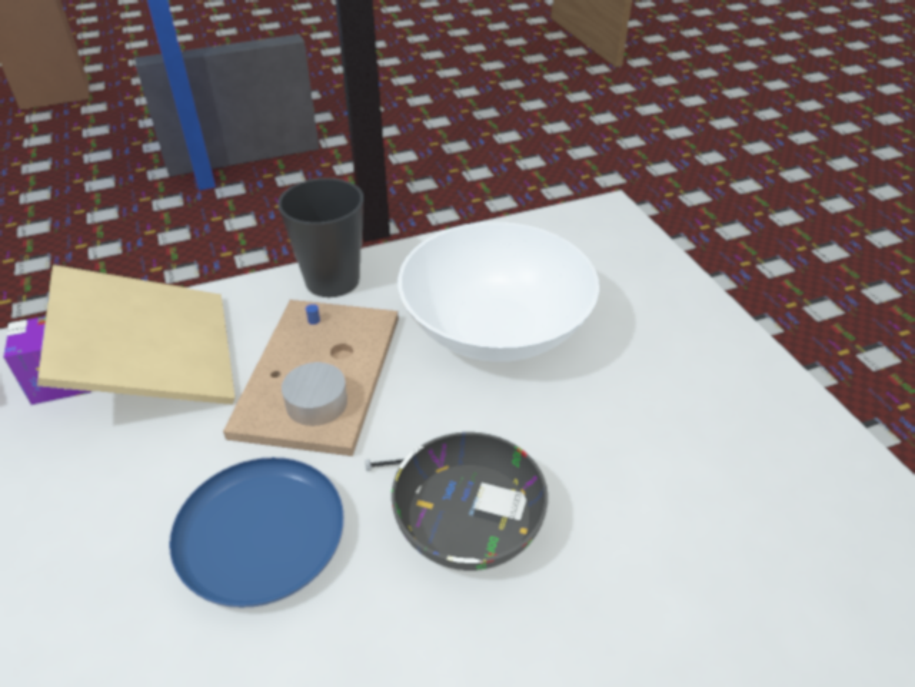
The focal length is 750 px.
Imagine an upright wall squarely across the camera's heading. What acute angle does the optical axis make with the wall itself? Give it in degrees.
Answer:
47 degrees.
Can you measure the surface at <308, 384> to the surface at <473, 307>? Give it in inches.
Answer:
8 in.
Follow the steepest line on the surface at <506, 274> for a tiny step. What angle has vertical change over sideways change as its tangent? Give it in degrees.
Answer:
41 degrees.
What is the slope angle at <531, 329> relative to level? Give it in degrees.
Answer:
4 degrees.
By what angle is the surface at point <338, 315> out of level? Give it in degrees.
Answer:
0 degrees.
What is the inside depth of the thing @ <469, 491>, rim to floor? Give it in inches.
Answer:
1 in.
